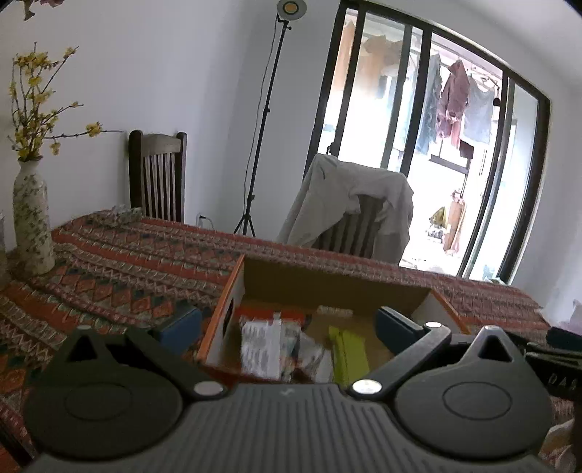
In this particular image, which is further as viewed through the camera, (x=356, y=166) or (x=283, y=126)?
(x=283, y=126)

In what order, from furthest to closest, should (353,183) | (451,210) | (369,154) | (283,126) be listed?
(451,210), (369,154), (283,126), (353,183)

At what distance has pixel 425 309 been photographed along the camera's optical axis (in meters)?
0.42

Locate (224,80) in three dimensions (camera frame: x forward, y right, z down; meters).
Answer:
(1.391, -0.388, -0.970)

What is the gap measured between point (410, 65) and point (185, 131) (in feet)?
5.99

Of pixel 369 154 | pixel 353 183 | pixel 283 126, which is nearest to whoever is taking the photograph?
pixel 353 183

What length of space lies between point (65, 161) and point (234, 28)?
1318mm

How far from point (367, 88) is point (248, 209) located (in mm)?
1499

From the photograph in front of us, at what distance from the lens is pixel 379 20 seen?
1578 mm

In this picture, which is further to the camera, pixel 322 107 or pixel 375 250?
pixel 322 107

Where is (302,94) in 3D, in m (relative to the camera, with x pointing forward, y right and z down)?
(1.726, 0.093, -1.049)

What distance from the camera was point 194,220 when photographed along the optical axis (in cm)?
152.7

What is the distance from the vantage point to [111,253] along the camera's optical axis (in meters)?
0.45

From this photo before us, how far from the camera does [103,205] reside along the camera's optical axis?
650 mm

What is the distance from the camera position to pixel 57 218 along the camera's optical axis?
18.38 inches

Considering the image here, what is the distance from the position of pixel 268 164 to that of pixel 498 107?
2.78 m

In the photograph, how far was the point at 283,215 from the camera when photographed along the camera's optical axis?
196.4 cm

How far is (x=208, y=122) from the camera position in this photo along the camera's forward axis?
1378 mm

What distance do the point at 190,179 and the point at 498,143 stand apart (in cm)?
249.8

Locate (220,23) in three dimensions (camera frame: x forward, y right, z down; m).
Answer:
(1.024, -0.352, -1.122)

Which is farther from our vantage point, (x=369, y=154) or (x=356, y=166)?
(x=369, y=154)

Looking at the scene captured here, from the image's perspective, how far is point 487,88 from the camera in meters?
2.20

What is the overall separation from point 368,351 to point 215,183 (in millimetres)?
1637
